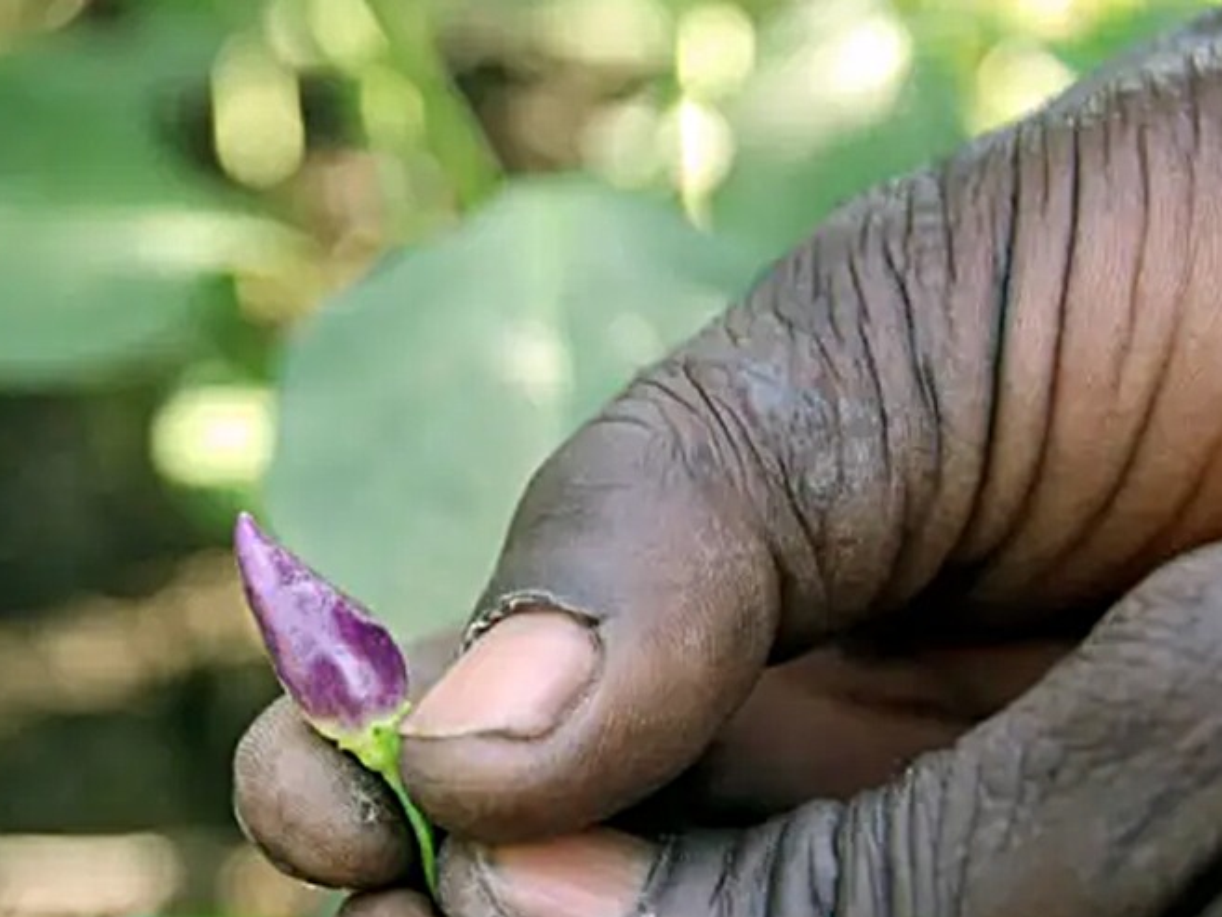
Q1. What's the camera depth reading for the small purple pepper at (332, 661)?
A1. 222 mm

